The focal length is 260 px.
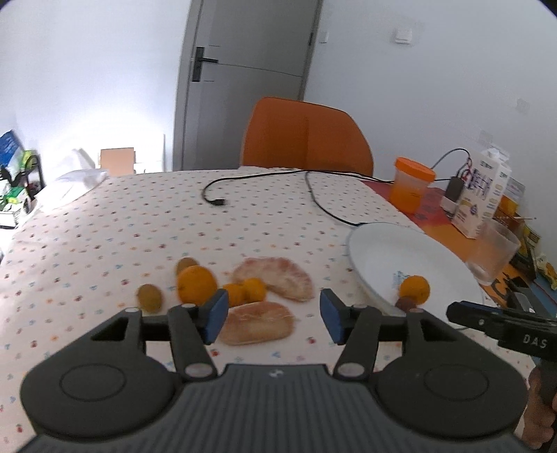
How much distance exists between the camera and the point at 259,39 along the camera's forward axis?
52.63 inches

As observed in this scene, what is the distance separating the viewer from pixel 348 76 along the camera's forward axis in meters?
1.242

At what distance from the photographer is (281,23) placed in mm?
1312

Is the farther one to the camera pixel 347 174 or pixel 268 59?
pixel 268 59

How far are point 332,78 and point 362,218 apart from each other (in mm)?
1311

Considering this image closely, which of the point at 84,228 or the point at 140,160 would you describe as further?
the point at 140,160

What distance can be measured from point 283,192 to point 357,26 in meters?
1.324

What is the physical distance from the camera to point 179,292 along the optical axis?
213 millimetres

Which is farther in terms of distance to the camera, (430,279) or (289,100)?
(289,100)

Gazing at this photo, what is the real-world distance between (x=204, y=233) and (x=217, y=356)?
18.1 cm

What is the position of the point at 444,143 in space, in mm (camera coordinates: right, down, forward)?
(662, -351, 820)

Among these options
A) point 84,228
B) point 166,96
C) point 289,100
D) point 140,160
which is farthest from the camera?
point 140,160

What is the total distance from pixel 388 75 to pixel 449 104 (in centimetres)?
37.7

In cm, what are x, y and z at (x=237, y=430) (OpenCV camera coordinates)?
(-0.8, 3.9, 4.0)

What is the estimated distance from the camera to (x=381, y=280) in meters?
0.304

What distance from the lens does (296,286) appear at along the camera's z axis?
265 millimetres

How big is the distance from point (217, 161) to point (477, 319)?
175.5 cm

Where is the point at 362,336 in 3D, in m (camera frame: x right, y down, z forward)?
(0.028, 0.033, 0.076)

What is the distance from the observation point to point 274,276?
0.890 feet

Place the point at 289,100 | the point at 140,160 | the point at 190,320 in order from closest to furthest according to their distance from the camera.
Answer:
the point at 190,320 < the point at 289,100 < the point at 140,160

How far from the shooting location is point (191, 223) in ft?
1.145

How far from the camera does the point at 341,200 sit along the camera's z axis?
512 mm

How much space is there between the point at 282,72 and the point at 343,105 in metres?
0.538
